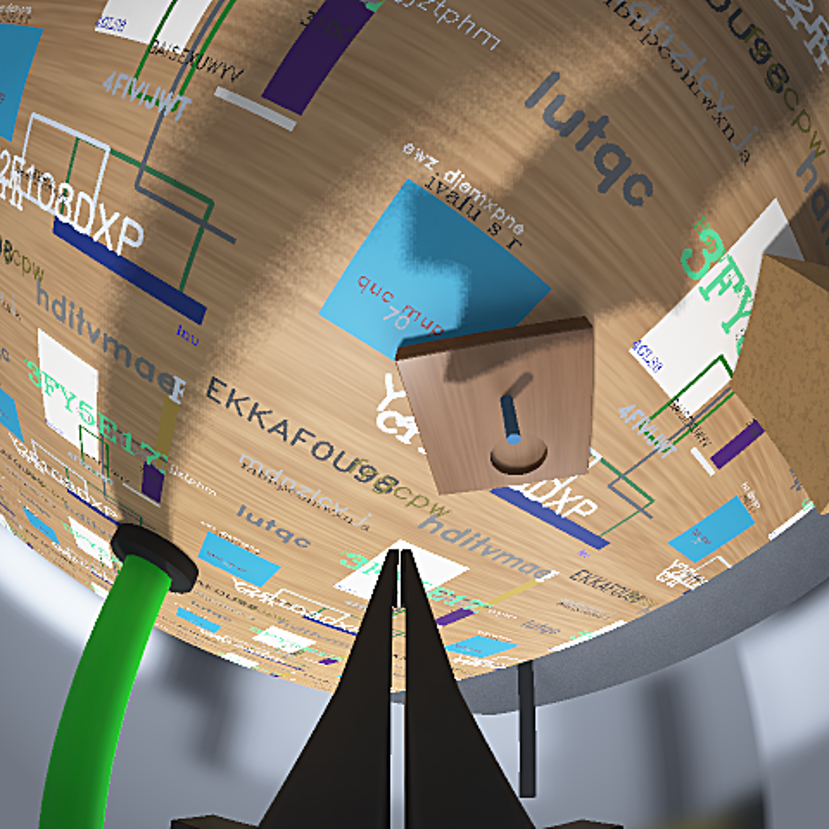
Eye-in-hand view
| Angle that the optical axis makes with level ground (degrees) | 51 |
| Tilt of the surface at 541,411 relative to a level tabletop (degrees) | 0 |
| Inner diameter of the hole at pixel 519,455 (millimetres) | 25 |
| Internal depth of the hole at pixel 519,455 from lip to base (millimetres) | 4 |
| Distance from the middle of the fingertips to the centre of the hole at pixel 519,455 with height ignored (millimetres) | 47 |
